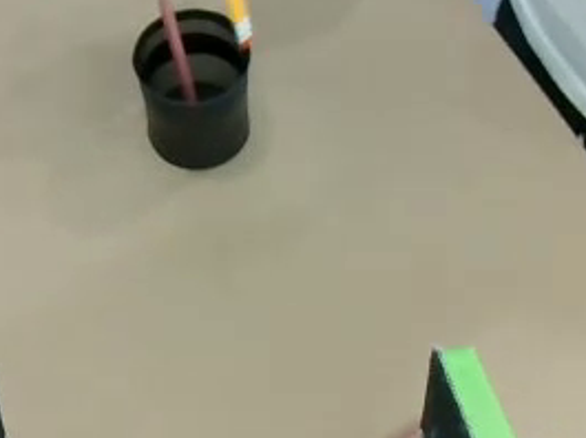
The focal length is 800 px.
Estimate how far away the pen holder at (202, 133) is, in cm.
60.3
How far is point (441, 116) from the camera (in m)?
0.637
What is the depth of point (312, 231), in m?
0.595
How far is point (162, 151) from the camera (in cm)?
61.8
